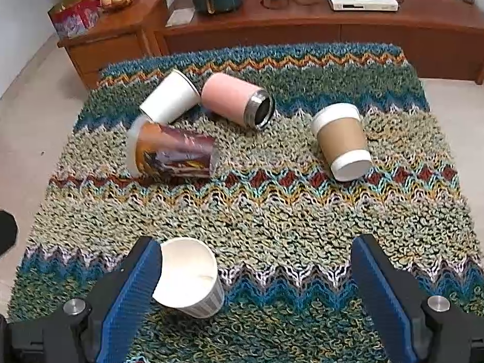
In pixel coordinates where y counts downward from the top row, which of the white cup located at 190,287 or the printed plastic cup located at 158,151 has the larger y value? the white cup
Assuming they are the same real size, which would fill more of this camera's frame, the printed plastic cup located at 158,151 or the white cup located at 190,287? the white cup
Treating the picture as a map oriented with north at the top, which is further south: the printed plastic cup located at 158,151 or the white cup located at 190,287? the white cup
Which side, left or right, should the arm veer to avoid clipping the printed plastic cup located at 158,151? right
